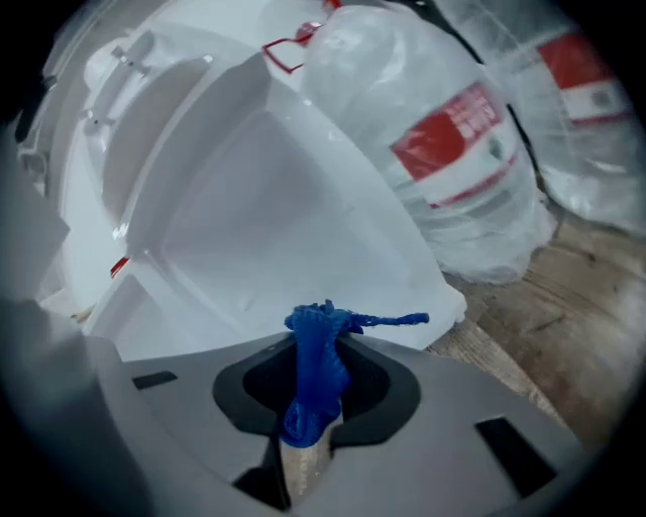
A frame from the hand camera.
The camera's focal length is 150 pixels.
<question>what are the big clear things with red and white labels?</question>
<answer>They look like large clear plastic water jugs.</answer>
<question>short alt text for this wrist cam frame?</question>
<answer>Gripper view with white tray and plastic jugs</answer>
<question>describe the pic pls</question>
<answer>A gripper holds a crumpled blue item in front of a white plastic tray-like part, with large clear plastic jugs and a wooden surface to the right.</answer>
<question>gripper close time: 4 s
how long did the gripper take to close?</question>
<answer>4 s</answer>
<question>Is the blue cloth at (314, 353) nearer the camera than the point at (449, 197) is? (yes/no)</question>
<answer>Yes</answer>
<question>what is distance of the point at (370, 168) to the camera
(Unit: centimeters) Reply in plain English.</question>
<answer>The depth is 14.0 cm.</answer>
